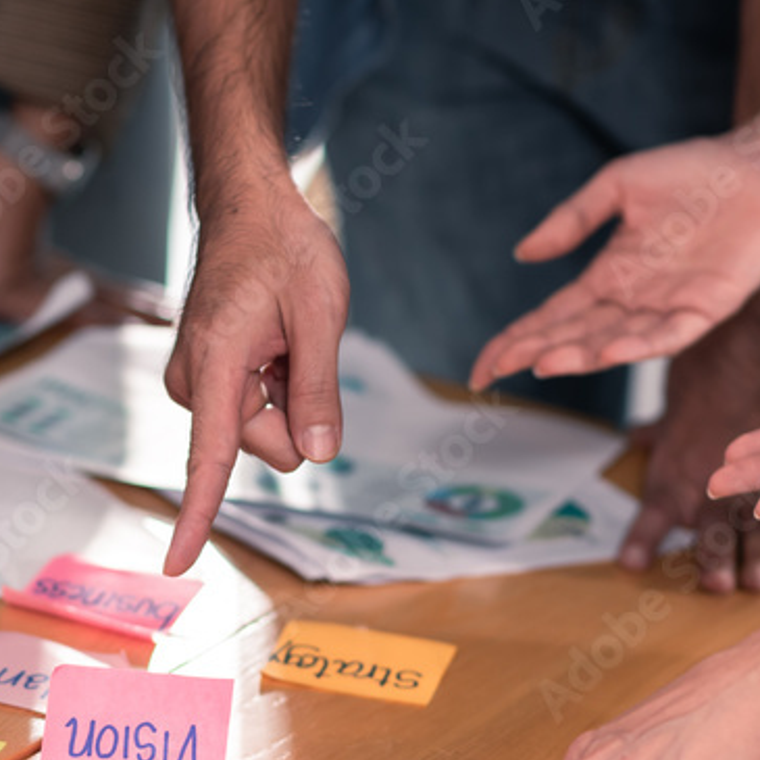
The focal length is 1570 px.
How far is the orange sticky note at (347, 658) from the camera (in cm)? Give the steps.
Edges: (274, 647), (442, 676)
Actual size ≈ 10.2 cm
Size in pixels = √((442 - 274)² + (676 - 647)²) = 170 px
Distance from the camera = focal length × actual size / size in pixels = 1570 × 10.2 / 170 = 94.2 cm
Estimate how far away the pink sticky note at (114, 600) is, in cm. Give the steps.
Edges: (5, 587), (177, 622)
Actual size ≈ 11.0 cm
Size in pixels = √((177 - 5)² + (622 - 587)²) = 176 px
Distance from the camera = focal length × actual size / size in pixels = 1570 × 11.0 / 176 = 98.1 cm
